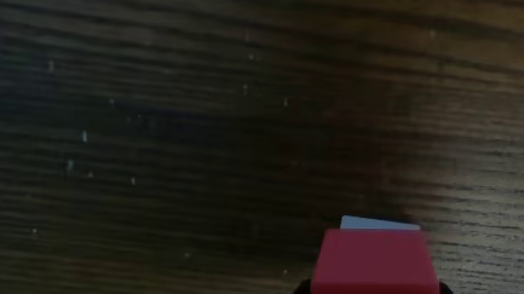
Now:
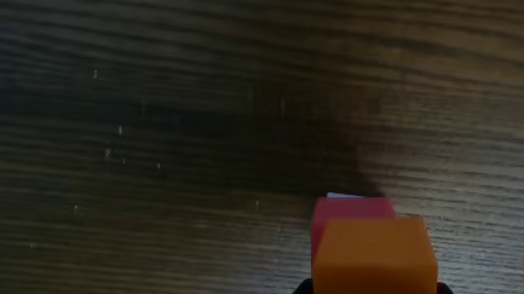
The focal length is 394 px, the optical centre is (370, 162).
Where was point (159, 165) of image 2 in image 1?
[133, 180]
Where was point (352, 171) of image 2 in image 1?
[374, 189]
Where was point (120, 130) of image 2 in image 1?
[84, 136]
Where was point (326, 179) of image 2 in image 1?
[340, 199]
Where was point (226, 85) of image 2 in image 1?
[214, 80]
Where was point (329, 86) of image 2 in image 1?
[345, 81]
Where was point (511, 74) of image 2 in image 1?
out of view
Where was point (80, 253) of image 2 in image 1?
[42, 286]
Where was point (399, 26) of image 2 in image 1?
[437, 1]
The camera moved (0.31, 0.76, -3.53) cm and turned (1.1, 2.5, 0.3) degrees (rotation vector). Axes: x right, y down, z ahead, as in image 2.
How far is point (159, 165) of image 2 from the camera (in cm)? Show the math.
Same point in image 1: (133, 180)
Lens distortion: small
With the camera's turn undone = (133, 180) rotated by (-1.1, -2.5, -0.3) degrees = (109, 190)
Parallax in x = 109 − 159 = -50 px
Pixels from centre = 109 − 370 = -261 px
Depth = (focal length × move right − pixels from centre × move ahead) ÷ parallax = (394 × 0.31 − (-261) × (-3.53)) ÷ (-50) = (122.14 − 921.33) ÷ (-50) = -799.19 ÷ (-50) = 16.0 cm
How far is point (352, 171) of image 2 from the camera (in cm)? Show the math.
Same point in image 1: (374, 189)
Lens distortion: small
With the camera's turn undone = (374, 189) rotated by (-1.1, -2.5, -0.3) degrees = (357, 197)
Parallax in y = 197 − 171 = 26 px
Pixels from centre = 197 − 162 = 35 px
Depth = (focal length × move down − pixels from centre × move ahead) ÷ parallax = (394 × 0.76 − 35 × (-3.53)) ÷ 26 = (299.44 − (-123.55)) ÷ 26 = 422.99 ÷ 26 = 16.3 cm
